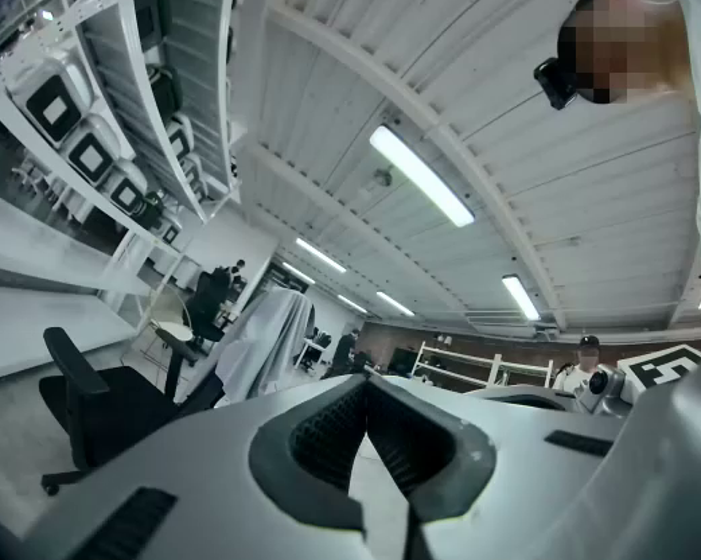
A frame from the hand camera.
Need depth of the point at (476, 113) from the camera. Use metres. Answer in JSON.

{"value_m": 1.12}

Need depth of the point at (179, 245) from the camera. Use metres. Answer in JSON.

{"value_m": 4.26}

Need depth of the point at (431, 265) from the camera. Use metres. Answer in JSON.

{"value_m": 3.36}

Need depth of the point at (470, 193) from the camera. Use metres. Answer in JSON.

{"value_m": 1.79}

